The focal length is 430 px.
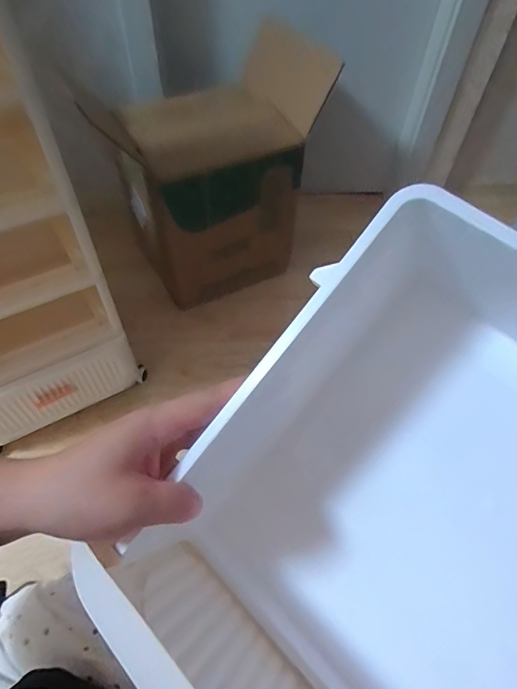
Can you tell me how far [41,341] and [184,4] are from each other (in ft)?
3.33

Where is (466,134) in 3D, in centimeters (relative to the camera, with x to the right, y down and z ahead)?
(64.1, -64.7, 131.4)

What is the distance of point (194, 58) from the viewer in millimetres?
1323

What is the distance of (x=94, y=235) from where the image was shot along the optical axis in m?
1.35

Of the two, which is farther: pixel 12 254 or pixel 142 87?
pixel 142 87

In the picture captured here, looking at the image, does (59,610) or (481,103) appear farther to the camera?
(481,103)

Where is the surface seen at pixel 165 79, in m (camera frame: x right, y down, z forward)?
(-0.288, -0.824, 1.323)

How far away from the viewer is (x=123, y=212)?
4.422 feet

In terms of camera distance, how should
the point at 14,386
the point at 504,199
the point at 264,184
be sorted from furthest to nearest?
the point at 504,199, the point at 264,184, the point at 14,386

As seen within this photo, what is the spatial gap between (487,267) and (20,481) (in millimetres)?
305

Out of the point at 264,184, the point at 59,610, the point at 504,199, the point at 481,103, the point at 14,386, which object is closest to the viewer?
the point at 59,610

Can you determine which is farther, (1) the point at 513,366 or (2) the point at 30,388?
(2) the point at 30,388

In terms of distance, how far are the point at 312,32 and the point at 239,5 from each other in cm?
23.8

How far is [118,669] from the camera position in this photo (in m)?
0.34

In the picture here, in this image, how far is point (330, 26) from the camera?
1283 millimetres

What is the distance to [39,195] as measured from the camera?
0.65 m

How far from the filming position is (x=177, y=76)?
1337mm

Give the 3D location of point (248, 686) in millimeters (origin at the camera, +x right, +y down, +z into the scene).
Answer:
(-6, 203, 253)

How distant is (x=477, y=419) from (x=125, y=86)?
1.38 meters

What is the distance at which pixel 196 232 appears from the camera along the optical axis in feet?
3.43

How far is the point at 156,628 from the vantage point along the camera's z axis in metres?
0.25

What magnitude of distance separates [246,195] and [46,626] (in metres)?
0.91

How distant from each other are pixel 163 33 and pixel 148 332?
85.7 cm
